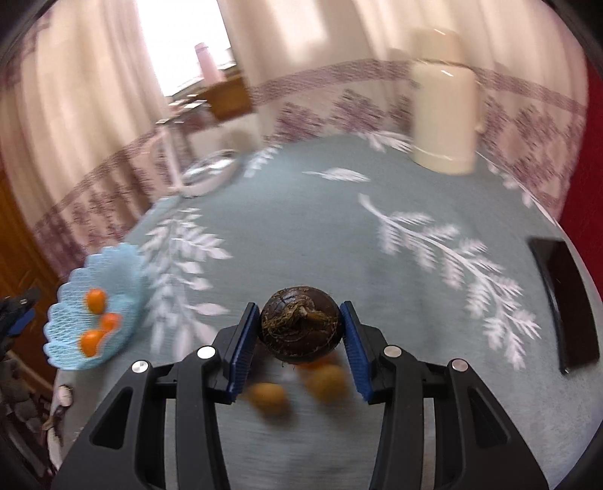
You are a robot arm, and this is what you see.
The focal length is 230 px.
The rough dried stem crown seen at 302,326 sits 10 cm from the camera.
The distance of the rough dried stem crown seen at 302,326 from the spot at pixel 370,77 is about 56 cm.
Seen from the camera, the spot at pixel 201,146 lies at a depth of 44 cm.
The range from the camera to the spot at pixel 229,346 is 8 cm.
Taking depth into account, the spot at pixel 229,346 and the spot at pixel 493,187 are 39 cm apart.
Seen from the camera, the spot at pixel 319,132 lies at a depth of 56 cm.
